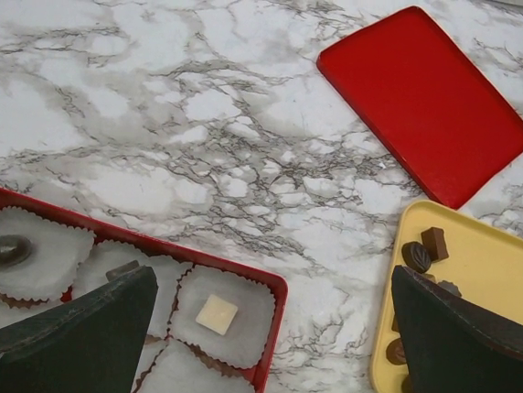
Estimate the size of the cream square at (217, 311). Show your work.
Actual span ≈ 2.6 cm
Edge pixels: (209, 328), (224, 299)
Span in the image = √((224 - 209)² + (328 - 299)²) = 33 px
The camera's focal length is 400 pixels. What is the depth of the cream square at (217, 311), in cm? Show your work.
Depth = focal length × actual span / span in the image = 400 × 2.6 / 33 = 31.5 cm
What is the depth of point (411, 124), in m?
0.485
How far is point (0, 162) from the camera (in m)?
0.351
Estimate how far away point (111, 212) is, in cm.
36.1
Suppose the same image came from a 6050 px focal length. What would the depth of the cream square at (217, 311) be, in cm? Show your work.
Depth = focal length × actual span / span in the image = 6050 × 2.6 / 33 = 476.7 cm
